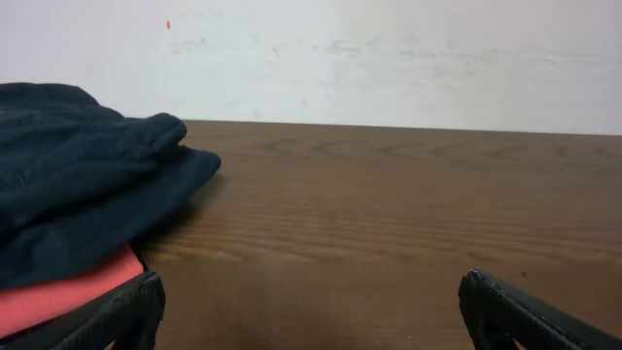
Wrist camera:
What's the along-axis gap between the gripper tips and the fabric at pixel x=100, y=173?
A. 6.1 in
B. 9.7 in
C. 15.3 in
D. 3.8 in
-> A
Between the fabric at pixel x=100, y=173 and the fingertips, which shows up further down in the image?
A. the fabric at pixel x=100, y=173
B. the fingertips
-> B
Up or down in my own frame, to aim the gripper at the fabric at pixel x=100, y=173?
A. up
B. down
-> B
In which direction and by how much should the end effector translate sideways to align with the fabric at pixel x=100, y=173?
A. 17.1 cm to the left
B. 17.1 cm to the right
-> A
